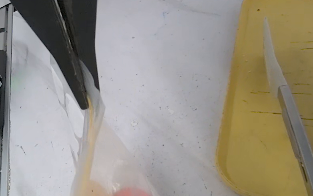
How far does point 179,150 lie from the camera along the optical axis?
316 millimetres

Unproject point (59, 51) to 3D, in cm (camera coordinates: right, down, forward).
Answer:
(-4.8, -2.2, 12.6)

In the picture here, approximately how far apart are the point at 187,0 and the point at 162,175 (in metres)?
0.305

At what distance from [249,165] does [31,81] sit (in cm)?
33.3

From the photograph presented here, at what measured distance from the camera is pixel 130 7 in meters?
0.516

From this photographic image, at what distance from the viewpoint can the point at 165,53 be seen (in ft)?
1.382

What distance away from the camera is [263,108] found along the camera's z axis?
0.340 metres

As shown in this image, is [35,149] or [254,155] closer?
[254,155]

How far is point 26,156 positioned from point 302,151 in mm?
295

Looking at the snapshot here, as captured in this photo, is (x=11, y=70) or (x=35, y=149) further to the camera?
(x=11, y=70)

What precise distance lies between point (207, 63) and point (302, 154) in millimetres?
167

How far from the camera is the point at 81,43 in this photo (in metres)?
0.133

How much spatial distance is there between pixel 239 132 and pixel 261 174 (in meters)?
0.047

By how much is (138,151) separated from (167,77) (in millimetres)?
114

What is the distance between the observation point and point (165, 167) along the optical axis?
305mm

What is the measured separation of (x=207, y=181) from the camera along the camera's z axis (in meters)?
0.292

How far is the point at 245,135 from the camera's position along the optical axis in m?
0.320

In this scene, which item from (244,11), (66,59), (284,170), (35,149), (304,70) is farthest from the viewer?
(244,11)

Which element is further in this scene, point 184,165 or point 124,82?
point 124,82

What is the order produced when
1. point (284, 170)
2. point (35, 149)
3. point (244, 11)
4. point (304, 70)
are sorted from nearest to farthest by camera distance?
point (284, 170), point (35, 149), point (304, 70), point (244, 11)

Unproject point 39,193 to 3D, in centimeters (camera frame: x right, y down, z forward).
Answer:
(-14.0, 10.7, 29.5)

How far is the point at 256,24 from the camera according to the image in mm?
427

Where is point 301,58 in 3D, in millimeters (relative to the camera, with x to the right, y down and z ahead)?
(156, -40, 378)
